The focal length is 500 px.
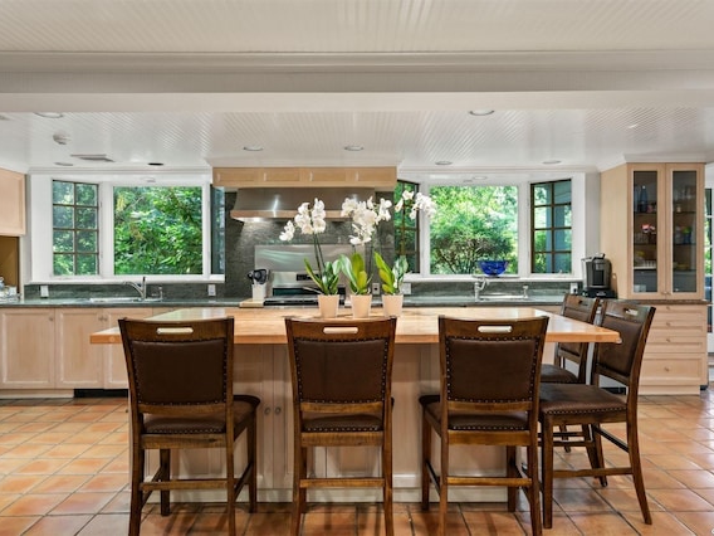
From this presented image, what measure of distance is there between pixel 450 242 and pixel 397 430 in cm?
353

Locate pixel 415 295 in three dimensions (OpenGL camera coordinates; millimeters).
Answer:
(630, -292, -5429)

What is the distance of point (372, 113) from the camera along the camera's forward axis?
3313 millimetres

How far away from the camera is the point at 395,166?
190 inches

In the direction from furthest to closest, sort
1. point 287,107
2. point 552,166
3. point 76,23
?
point 552,166, point 287,107, point 76,23

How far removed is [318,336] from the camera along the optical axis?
6.37 feet

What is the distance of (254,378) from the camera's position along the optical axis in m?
2.52

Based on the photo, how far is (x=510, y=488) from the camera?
2.48 metres

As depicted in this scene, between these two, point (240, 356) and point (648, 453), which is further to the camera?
point (648, 453)

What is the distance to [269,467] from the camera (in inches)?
100

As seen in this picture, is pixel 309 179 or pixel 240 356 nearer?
pixel 240 356

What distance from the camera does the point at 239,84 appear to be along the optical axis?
2.52m

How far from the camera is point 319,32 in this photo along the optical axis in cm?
223

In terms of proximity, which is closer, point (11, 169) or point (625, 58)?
point (625, 58)

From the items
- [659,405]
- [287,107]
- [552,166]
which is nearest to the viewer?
[287,107]

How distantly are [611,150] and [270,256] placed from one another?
3.40m

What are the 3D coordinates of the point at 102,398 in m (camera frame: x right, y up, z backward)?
(-2.33, -1.19, -4.59)

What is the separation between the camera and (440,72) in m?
2.52

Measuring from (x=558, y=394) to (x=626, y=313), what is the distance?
0.57 m

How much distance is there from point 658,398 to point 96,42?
4.99m

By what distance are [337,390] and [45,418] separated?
320 centimetres

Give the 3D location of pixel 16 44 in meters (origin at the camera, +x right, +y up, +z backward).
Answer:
(-1.57, 1.03, -2.32)

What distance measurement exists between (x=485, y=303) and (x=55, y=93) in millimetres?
3688
